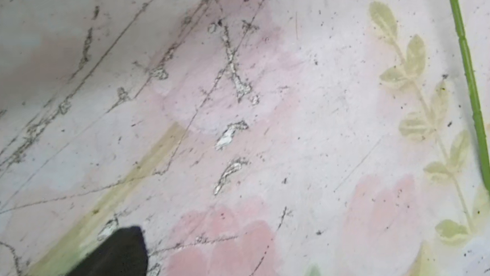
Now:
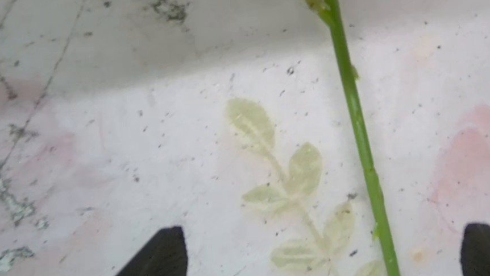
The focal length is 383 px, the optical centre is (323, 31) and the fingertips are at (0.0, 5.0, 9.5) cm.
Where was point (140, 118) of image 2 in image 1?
[319, 15]
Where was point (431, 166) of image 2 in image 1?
[489, 52]
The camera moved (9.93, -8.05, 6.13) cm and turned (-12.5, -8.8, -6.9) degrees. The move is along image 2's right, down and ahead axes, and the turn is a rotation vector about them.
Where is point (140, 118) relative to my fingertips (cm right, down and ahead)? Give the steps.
Same point in image 1: (319, 15)
Lens distortion: small
Corrected for the turn = (319, 15) rotated by (12.5, 8.8, 6.9) degrees = (386, -68)
Shift in x = 386 - 140 = 246 px
Pixels from centre = 386 - 323 = 63 px
Depth = (focal length × move right - pixels from centre × move ahead) / shift = (383 × 9.93 - 63 × 6.13) / 246 = (3803.19 - 386.19) / 246 = 3417 / 246 = 13.9 cm
Right of the camera ≈ -6.6 cm
Down from the camera ≈ 2.9 cm
Offset = (right, down, depth) - fingertips = (-6.6, 2.9, 13.9) - (0.0, 5.0, 9.5) = (-6.6, -2.1, 4.4) cm
Between the fingers? no
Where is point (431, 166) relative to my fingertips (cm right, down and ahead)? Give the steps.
Same point in image 1: (489, 52)
Lens distortion: small
Corrected for the turn = (489, 52) rotated by (12.5, 8.8, 6.9) degrees = (567, -8)
Shift in y = -8 - 166 = -174 px
Pixels from centre = -8 - 31 = -39 px
Depth = (focal length × move down - pixels from centre × move ahead) / shift = (383 × (-8.05) - (-39) × 6.13) / (-174) = (-3083.15 - (-239.07)) / (-174) = -2844.08 / (-174) = 16.3 cm
Right of the camera ≈ 4.6 cm
Down from the camera ≈ 5.4 cm
Offset = (right, down, depth) - fingertips = (4.6, 5.4, 16.3) - (0.0, 5.0, 9.5) = (4.6, 0.4, 6.8) cm
Between the fingers? no
